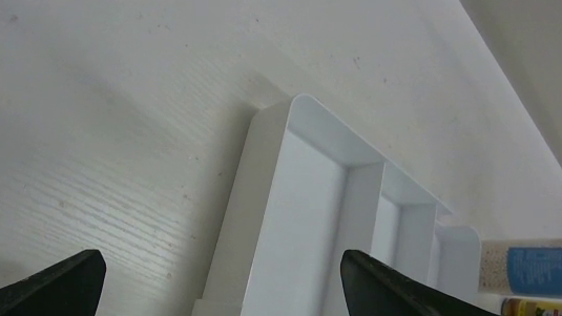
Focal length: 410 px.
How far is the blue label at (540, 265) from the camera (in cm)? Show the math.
Physical size ≈ 4.6 cm
Edge pixels: (540, 248), (540, 295)
Apparent size = 295 - 248 = 47 px
Distance from the camera = focal length × physical size / apparent size = 410 × 4.6 / 47 = 40.1 cm
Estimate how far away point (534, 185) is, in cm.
60.2
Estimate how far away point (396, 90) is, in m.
0.382
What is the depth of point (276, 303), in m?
0.267
